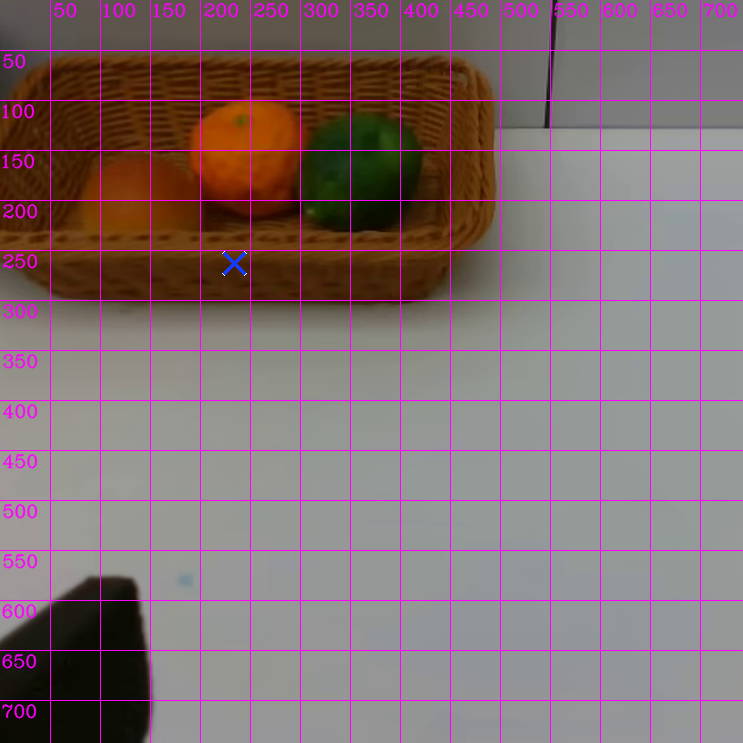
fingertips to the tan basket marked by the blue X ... 414 mm.
